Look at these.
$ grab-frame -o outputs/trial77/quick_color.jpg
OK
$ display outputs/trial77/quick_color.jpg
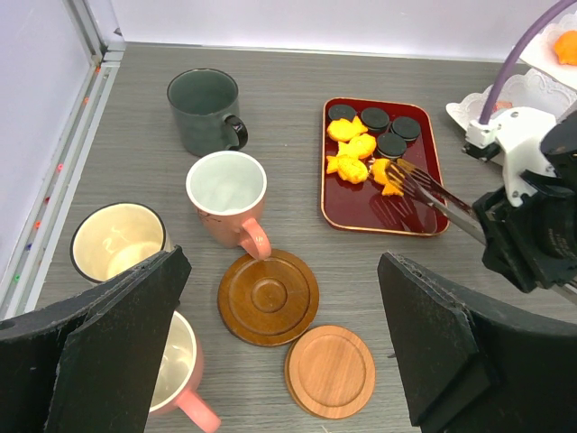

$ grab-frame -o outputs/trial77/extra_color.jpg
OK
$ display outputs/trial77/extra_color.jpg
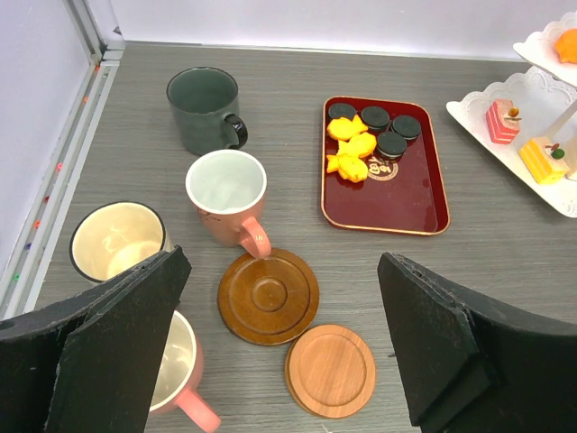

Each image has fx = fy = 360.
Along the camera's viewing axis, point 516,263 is 18 inches out.
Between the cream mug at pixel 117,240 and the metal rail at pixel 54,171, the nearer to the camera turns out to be the cream mug.
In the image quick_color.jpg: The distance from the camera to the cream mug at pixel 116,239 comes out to 15 inches.
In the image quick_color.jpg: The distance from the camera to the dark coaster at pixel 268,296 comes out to 15 inches.
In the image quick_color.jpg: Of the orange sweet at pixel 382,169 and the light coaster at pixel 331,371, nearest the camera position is the light coaster.
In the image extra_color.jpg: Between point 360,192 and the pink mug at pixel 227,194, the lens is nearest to the pink mug at pixel 227,194.
